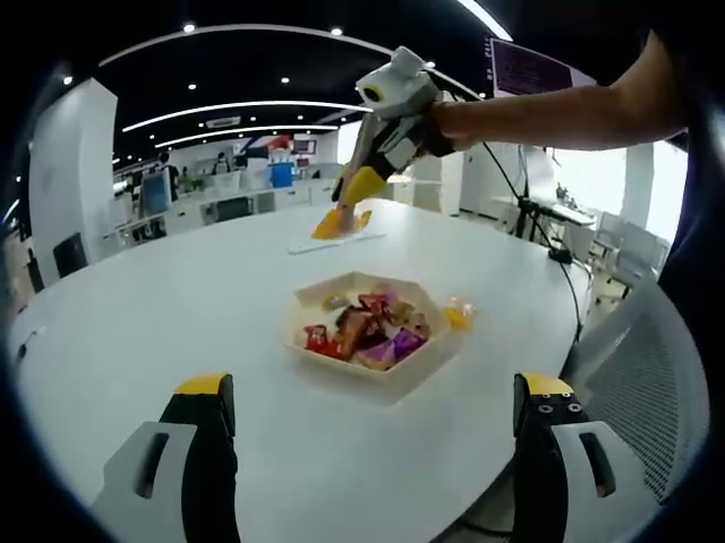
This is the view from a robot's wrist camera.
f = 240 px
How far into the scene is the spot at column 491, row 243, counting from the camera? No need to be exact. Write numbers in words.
six hundred eighty-nine millimetres
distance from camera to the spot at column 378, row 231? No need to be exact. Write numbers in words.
seven hundred fifty-six millimetres
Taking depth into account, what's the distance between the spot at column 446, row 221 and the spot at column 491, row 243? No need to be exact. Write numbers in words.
two hundred eighty millimetres
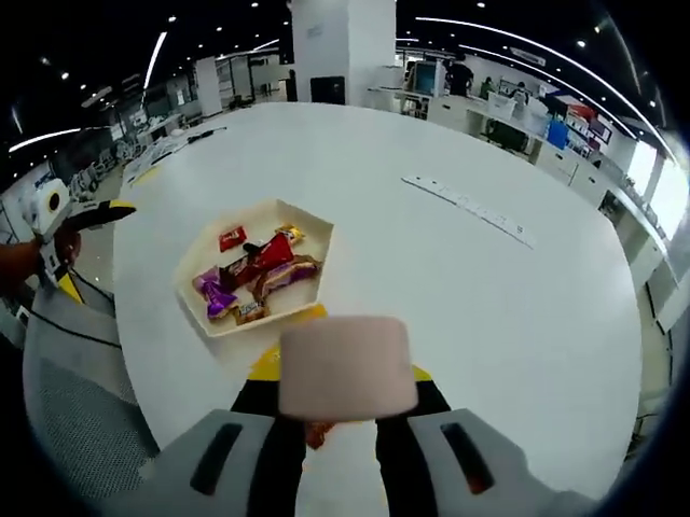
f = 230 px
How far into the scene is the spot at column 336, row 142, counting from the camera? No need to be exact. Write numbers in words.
five hundred ninety-two millimetres
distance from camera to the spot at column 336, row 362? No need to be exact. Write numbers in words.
sixty-two millimetres
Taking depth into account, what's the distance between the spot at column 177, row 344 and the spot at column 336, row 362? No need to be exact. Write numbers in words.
two hundred fifty-five millimetres
